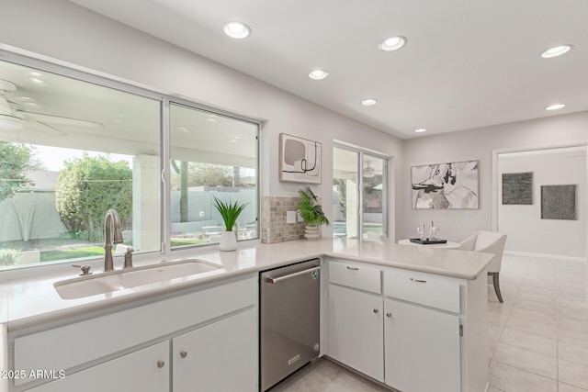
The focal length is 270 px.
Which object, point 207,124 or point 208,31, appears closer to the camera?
point 208,31

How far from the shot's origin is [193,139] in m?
2.21

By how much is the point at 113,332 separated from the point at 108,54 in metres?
1.59

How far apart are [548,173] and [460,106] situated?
4.07 m

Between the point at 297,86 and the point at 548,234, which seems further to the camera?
the point at 548,234

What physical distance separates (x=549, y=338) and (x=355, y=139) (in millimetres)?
2886

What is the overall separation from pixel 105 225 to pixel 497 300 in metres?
4.07

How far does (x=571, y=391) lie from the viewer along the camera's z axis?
1.75m

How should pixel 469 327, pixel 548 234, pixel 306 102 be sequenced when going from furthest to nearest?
pixel 548 234 > pixel 306 102 > pixel 469 327

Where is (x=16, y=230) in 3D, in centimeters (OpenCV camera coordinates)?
(-149, 19, 146)

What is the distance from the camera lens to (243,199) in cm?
258

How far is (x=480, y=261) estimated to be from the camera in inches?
66.9

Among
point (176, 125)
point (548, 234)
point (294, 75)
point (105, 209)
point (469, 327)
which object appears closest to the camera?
point (469, 327)

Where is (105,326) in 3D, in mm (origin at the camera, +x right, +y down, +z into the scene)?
(-753, 521, 1084)

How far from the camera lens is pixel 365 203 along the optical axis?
4.35 metres

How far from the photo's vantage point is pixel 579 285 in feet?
12.5

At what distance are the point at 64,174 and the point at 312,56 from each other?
1884 mm

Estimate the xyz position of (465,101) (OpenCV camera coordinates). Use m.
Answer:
(2.01, -1.11, 3.19)

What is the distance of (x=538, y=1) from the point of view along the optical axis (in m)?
1.57

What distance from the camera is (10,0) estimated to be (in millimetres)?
1374

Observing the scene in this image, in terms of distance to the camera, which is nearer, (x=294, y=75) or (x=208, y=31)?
(x=208, y=31)

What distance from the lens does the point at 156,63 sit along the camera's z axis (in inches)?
74.4

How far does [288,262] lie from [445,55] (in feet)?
6.63
